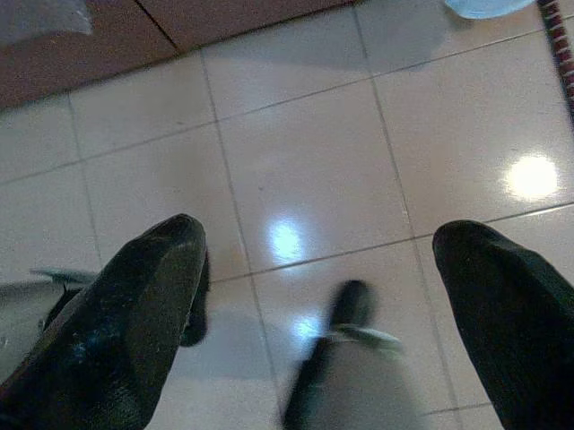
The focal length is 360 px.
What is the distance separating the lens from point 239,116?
0.67 m

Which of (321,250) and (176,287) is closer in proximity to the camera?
(176,287)

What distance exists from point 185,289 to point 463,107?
664 mm

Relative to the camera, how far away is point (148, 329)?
2.59 inches

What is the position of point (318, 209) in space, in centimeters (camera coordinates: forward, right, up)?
(64.5, 6.0, 0.2)

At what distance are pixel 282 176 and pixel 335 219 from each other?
4.91 inches

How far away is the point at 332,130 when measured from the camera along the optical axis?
2.126 feet

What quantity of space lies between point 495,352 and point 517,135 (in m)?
0.66

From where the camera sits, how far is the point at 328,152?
0.65 metres

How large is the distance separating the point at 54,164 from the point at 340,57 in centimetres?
58.3

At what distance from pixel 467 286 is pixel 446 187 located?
590 millimetres

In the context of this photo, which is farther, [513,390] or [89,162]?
[89,162]

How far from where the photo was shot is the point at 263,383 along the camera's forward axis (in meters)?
0.64

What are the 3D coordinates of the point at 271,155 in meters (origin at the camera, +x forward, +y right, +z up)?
(0.658, -0.025, 0.100)

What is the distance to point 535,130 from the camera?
0.61m

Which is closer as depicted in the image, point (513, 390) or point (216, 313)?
point (513, 390)

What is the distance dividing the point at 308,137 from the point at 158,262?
1.978 feet

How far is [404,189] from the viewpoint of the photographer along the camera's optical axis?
63.0 centimetres

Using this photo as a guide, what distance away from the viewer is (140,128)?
0.68m

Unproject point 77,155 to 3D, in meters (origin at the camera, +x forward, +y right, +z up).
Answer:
(0.696, -0.401, 0.106)

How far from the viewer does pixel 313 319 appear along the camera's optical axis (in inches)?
25.09
